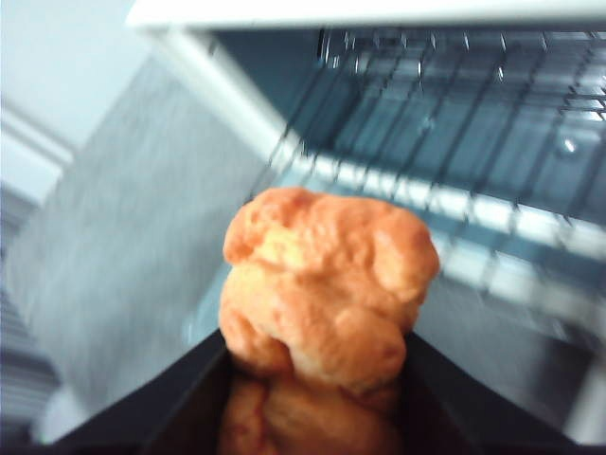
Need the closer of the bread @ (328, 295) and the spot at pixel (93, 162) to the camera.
the bread @ (328, 295)
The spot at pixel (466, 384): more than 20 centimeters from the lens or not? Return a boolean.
false
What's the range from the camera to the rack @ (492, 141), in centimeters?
approximately 31.5 centimeters
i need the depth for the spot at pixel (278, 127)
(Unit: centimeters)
approximately 34.1 centimeters
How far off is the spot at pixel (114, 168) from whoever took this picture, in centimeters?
approximately 64.9 centimeters
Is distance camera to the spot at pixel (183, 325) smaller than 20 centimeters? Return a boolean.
false
